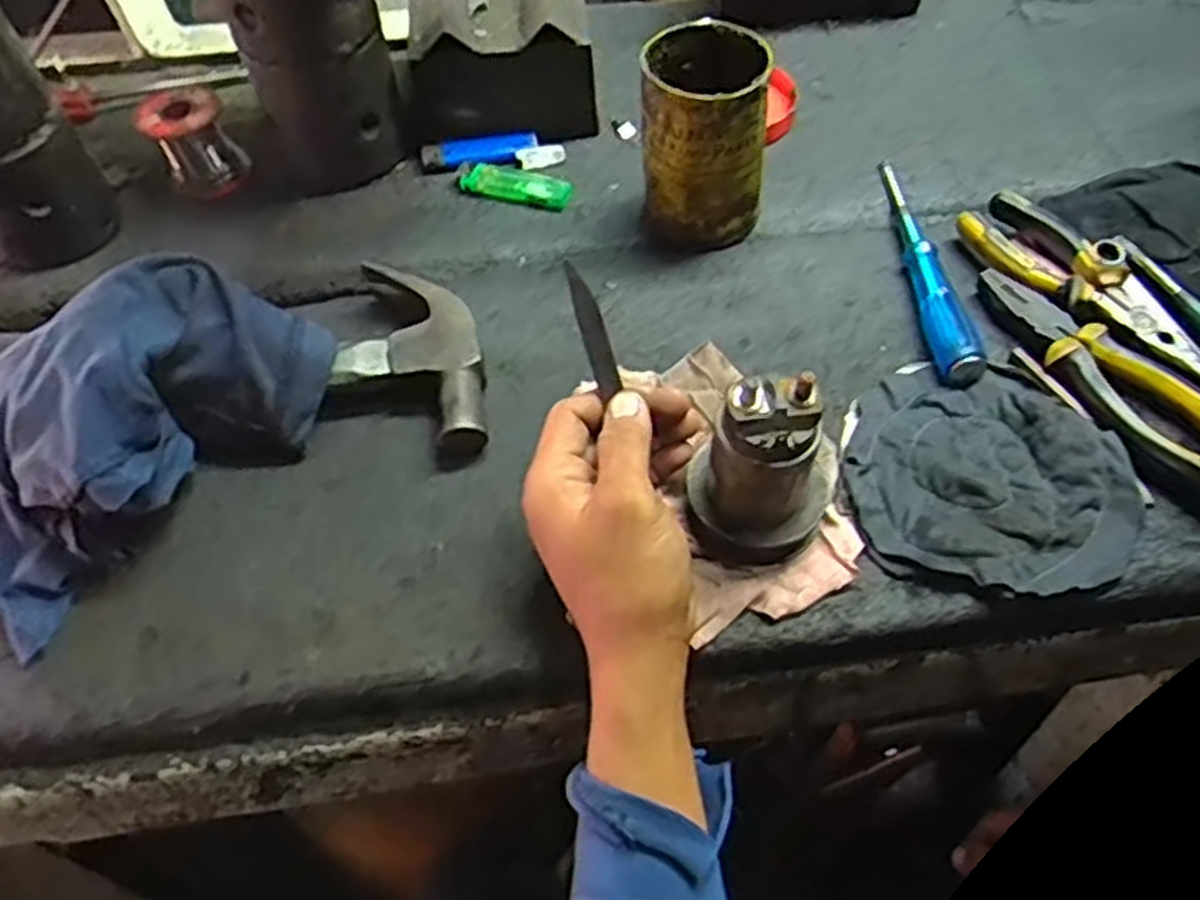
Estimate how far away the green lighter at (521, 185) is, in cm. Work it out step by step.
Opposite edges: (458, 175), (572, 196)
Physical size ≈ 7.8 cm
Apparent size = sqrt((572 - 458)^2 + (196 - 175)^2) = 116 px
Focal length ≈ 910 px
Depth = focal length * physical size / apparent size = 910 * 7.8 / 116 = 61.2 cm
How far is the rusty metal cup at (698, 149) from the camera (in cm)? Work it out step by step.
Opposite edges: (706, 19), (706, 251)
Physical size ≈ 14.4 cm
Apparent size = 251 - 19 = 232 px
Depth = focal length * physical size / apparent size = 910 * 14.4 / 232 = 56.5 cm
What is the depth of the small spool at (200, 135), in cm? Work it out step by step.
Opposite edges: (161, 90), (232, 192)
Physical size ≈ 8.6 cm
Apparent size = sqrt((232 - 161)^2 + (192 - 90)^2) = 124 px
Depth = focal length * physical size / apparent size = 910 * 8.6 / 124 = 63.1 cm
